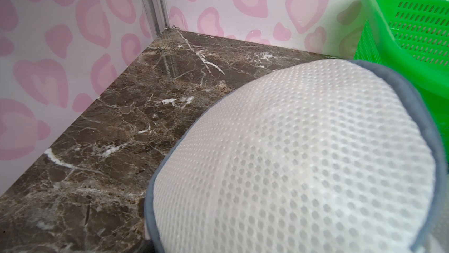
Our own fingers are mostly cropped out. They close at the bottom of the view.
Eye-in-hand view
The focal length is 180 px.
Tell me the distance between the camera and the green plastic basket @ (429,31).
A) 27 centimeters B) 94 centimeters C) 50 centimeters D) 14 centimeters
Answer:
A
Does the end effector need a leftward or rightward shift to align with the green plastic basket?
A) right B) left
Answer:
A
